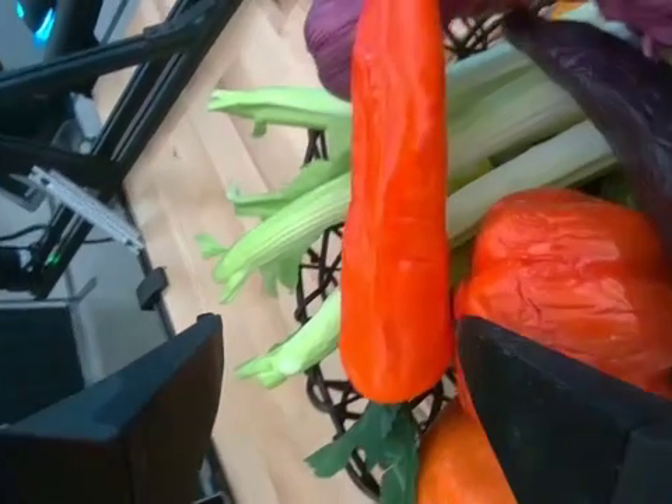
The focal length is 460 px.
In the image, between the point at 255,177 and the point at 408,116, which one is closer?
the point at 408,116

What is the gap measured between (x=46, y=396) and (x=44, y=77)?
162.5cm

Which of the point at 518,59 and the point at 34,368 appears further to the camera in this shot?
the point at 34,368

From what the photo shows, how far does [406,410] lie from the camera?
16.8cm

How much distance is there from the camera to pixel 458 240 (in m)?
0.16

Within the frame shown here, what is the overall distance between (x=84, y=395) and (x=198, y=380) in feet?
0.07

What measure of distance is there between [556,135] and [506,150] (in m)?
0.02

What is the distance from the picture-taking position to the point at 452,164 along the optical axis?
166mm

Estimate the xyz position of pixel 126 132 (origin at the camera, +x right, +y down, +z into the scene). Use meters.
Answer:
(-0.261, -0.149, 0.550)

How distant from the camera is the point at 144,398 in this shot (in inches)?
2.49

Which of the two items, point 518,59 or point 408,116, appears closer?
point 408,116

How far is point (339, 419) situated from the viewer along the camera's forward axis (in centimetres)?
20.5

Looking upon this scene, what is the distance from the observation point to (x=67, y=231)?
24.89 inches

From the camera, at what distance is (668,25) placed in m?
0.10

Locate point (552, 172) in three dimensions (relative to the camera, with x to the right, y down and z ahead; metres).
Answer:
(0.072, -0.026, 0.156)

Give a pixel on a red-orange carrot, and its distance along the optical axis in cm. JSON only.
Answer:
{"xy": [392, 210], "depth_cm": 13.9}

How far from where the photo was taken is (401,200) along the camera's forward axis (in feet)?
0.45

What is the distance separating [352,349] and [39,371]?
6.501ft

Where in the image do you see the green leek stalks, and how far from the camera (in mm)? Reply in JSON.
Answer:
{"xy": [282, 238], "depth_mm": 192}
